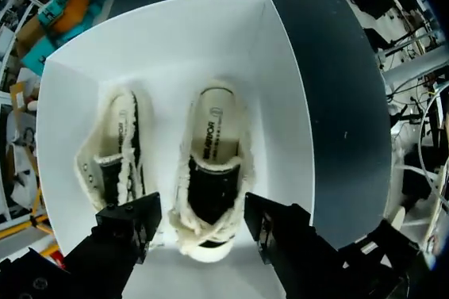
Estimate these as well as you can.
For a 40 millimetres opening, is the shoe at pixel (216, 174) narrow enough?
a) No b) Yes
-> a
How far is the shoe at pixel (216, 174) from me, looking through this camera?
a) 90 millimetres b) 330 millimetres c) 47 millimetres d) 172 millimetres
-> d
